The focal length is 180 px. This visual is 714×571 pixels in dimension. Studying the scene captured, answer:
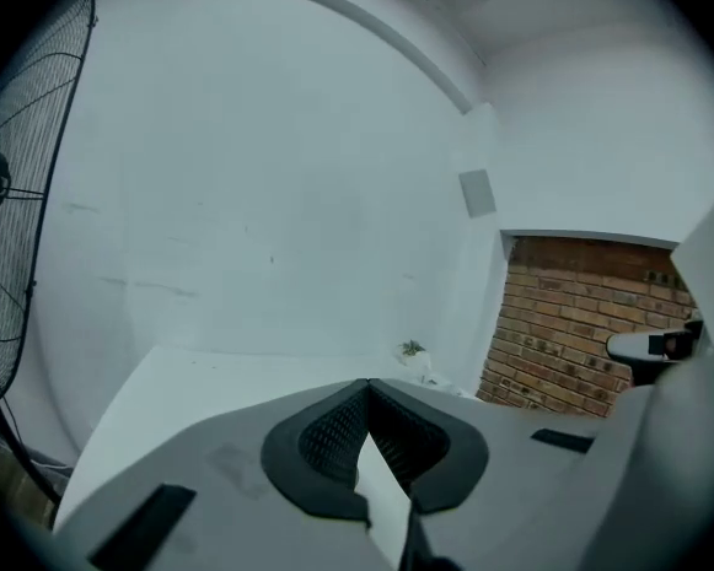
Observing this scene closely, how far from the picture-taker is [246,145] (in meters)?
0.340

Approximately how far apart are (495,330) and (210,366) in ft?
3.694

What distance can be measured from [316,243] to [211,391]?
1.301ft

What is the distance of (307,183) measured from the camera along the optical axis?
434 mm

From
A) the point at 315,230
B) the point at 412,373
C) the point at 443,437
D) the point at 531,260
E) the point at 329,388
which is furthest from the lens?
the point at 531,260

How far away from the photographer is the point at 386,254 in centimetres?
59.6

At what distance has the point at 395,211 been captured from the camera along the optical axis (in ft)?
1.937

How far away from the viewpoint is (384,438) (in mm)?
83

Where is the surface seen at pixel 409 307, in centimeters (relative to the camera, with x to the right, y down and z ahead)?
(20.1, 8.4, 68.7)

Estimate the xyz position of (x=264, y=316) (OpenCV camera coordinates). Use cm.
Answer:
(-22.6, 7.5, 42.6)

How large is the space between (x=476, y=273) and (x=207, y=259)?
3.201 ft

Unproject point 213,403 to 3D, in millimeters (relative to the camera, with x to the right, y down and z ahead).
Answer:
(-236, 191, 228)

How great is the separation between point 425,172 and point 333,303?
2.016 ft

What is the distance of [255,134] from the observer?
34.3cm

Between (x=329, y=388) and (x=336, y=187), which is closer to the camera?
(x=329, y=388)

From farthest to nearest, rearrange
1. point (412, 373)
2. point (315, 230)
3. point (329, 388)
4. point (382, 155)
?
1. point (382, 155)
2. point (315, 230)
3. point (412, 373)
4. point (329, 388)

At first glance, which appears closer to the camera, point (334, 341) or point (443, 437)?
point (443, 437)

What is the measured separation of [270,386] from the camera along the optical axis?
1.076 ft

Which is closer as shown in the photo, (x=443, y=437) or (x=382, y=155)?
(x=443, y=437)

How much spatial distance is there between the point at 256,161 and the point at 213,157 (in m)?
0.100

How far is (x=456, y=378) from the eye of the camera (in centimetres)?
74.2

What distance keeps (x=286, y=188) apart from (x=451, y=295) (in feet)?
2.644

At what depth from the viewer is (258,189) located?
14.87 inches
